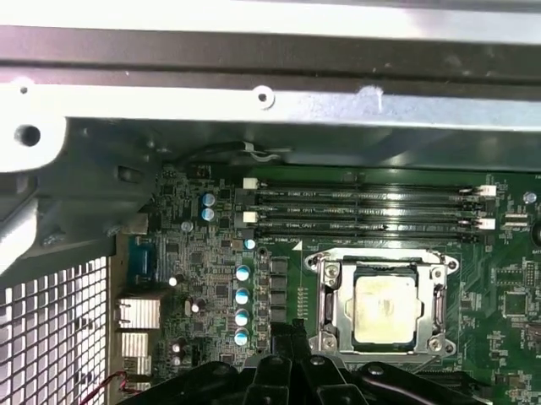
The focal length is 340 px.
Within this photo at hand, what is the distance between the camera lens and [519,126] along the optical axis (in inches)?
2.83

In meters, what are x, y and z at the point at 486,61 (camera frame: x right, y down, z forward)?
(0.046, -0.031, 0.070)

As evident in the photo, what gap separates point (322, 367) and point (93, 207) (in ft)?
0.319

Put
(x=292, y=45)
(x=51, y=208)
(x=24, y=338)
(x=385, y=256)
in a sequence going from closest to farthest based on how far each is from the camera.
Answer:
(x=292, y=45), (x=51, y=208), (x=24, y=338), (x=385, y=256)

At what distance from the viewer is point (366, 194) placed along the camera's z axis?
0.719 ft

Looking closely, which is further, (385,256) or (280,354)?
(385,256)

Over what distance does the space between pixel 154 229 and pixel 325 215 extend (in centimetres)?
11.0

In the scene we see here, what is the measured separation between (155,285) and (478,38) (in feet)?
0.671

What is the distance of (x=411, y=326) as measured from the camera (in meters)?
0.214

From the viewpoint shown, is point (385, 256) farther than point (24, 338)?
Yes

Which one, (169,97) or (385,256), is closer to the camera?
(169,97)

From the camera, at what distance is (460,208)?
21.8 cm

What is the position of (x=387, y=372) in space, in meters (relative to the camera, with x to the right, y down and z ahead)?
(0.038, 0.053, 0.105)

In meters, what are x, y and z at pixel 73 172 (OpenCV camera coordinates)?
(-0.058, -0.010, 0.099)

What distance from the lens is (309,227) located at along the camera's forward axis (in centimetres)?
22.0

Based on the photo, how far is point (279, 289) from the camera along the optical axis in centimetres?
21.6

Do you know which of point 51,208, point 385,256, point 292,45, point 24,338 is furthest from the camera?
point 385,256

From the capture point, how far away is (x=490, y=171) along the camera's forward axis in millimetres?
223

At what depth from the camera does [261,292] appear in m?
0.219

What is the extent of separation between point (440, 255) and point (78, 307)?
211mm

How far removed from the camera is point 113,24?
69mm

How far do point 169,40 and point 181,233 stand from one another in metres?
0.162

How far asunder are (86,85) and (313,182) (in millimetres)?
164
